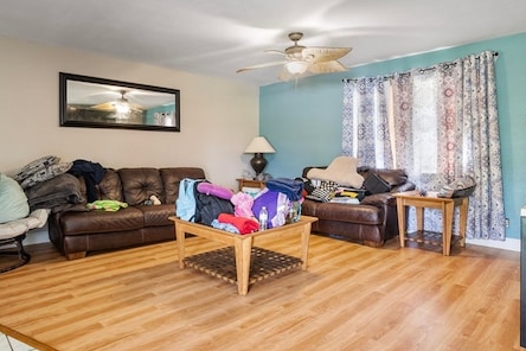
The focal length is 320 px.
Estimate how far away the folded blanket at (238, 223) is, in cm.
246.1
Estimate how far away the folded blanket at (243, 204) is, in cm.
269.5
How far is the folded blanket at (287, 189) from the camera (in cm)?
276.9
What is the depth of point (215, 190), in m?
2.74
